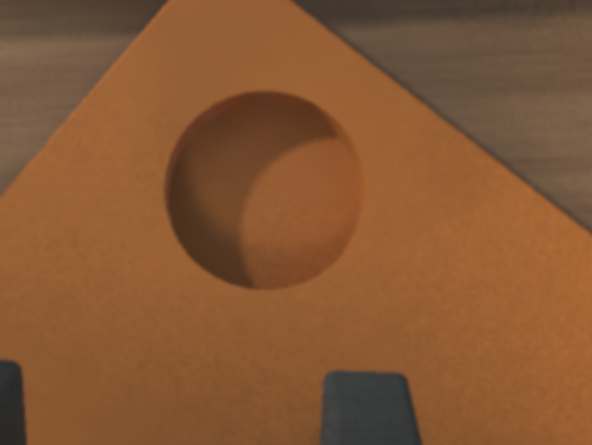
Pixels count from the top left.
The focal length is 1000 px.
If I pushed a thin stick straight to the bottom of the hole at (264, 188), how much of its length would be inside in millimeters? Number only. 9
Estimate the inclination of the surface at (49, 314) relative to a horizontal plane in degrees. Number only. 0
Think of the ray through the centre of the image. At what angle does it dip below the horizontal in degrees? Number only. 83
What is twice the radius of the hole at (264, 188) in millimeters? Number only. 36
